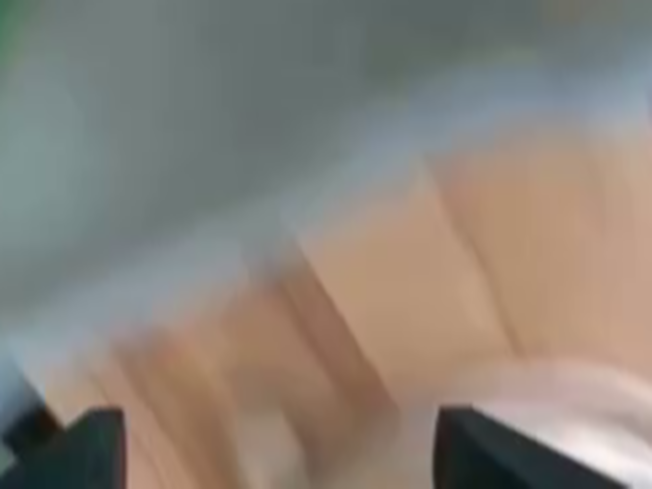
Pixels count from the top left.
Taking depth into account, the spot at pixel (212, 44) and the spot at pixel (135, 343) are 9.4 centimetres apart.
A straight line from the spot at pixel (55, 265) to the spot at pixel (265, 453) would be 10.8 centimetres long.
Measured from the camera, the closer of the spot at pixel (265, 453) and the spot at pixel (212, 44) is the spot at pixel (212, 44).
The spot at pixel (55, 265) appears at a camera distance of 18.7 centimetres.
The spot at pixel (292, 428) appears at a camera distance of 26.2 centimetres.
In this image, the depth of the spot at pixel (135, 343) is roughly 24.9 centimetres.
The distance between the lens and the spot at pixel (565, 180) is 22.4 centimetres.
